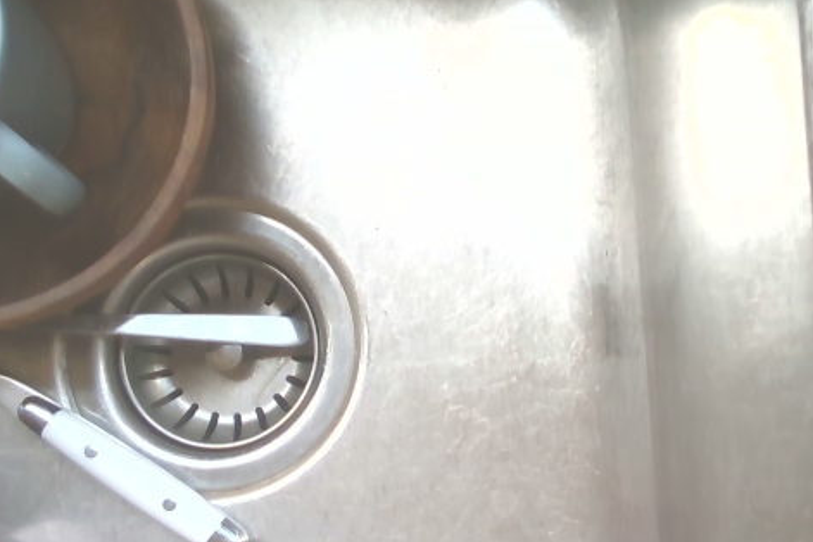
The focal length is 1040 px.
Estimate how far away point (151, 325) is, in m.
0.402
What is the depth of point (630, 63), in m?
0.393
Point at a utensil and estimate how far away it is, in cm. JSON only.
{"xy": [161, 496], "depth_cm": 38.5}
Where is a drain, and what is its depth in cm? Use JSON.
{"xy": [230, 394], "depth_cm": 40.9}
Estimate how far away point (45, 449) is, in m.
0.398
